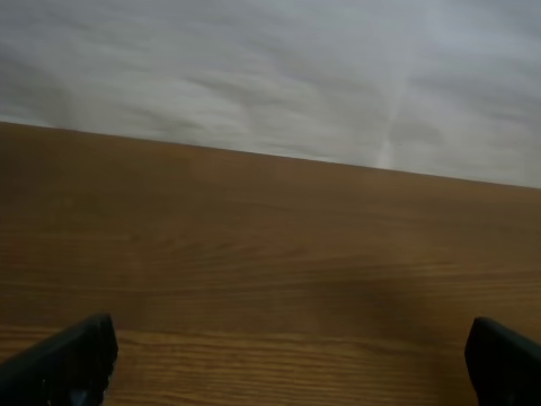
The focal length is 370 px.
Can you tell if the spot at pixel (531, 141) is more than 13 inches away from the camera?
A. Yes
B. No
A.
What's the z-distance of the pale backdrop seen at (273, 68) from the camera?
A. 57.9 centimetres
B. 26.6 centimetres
A.
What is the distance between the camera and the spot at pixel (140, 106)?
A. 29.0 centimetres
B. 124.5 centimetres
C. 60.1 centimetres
C.
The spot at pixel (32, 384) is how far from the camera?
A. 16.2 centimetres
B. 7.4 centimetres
B.
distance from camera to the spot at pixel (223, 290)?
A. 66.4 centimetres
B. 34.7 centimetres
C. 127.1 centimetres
B.
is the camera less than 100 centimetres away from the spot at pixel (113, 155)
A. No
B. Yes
B.
